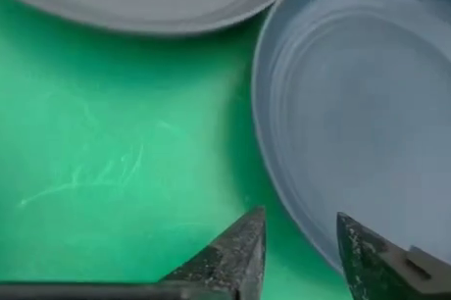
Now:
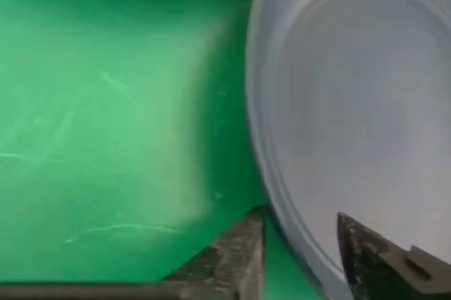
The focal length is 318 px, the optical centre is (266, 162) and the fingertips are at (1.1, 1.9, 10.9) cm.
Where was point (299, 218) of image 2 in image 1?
[313, 217]
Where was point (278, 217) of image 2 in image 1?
[292, 216]
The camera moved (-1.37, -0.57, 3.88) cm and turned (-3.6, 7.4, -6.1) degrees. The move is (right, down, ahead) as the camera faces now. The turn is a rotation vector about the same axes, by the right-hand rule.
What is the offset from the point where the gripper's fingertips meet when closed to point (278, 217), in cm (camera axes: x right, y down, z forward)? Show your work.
Match in image 1: (292, 216)
Lens distortion: small
Without the rotation = (292, 216) rotated by (3.6, -7.4, 6.1) degrees = (246, 196)
Shift in x = 246 - 278 = -32 px
Pixels from centre = 246 - 266 = -20 px
Depth = (focal length * move right - pixels from centre * move ahead) / shift = (318 * (-1.37) - (-20) * 3.88) / (-32) = (-435.66 - (-77.6)) / (-32) = -358.06 / (-32) = 11.2 cm
Right of the camera = (x - centre x) * depth / focal length = (278 - 266) * 11.2 / 318 = 0.4 cm
Down from the camera = (y - centre y) * depth / focal length = (217 - 162) * 11.2 / 318 = 1.9 cm
Offset = (right, down, depth) - fingertips = (0.4, 1.9, 11.2) - (1.1, 1.9, 10.9) = (-0.7, 0.0, 0.3) cm
Between the fingers? yes
